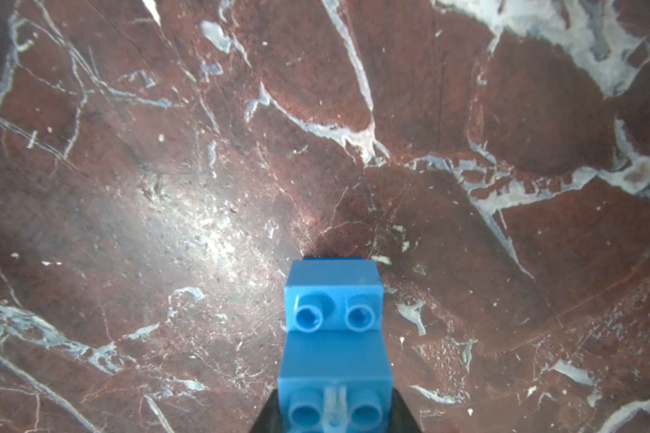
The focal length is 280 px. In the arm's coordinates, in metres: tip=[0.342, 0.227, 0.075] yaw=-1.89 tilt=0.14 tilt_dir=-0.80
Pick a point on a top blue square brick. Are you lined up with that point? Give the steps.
Top blue square brick: pixel (336, 364)
Going straight down, the gripper lands at: (334, 402)
Offset right in the image: about -0.001 m
Offset up in the image: about 0.022 m
Image right, in the arm's axes = (cos(yaw), sin(yaw)) = (cos(-1.89), sin(-1.89)) = (-0.314, -0.949)
Image up, in the arm's axes = (-sin(yaw), cos(yaw)) = (0.949, -0.314)
Move = offset right * image right + offset up * image up = -0.001 * (-0.314, -0.949) + 0.022 * (0.949, -0.314) = (0.021, -0.006) m
New position = tip + move = (0.342, 0.227) + (0.021, -0.006) = (0.363, 0.221) m
Length of the move = sqrt(0.021^2 + (-0.006)^2) = 0.022 m
Lined up (within 0.02 m)? 0.022 >= 0.02, so no
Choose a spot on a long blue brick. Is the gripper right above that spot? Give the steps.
Long blue brick: pixel (334, 295)
Going straight down, the gripper lands at: (334, 402)
Offset right in the image: about -0.001 m
Offset up in the image: about 0.034 m
Image right, in the arm's axes = (cos(yaw), sin(yaw)) = (cos(-1.89), sin(-1.89)) = (-0.314, -0.949)
Image up, in the arm's axes = (-sin(yaw), cos(yaw)) = (0.949, -0.314)
Move = offset right * image right + offset up * image up = -0.001 * (-0.314, -0.949) + 0.034 * (0.949, -0.314) = (0.033, -0.010) m
New position = tip + move = (0.342, 0.227) + (0.033, -0.010) = (0.375, 0.217) m
Length of the move = sqrt(0.033^2 + (-0.010)^2) = 0.034 m
Lined up (within 0.02 m)? 0.034 >= 0.02, so no
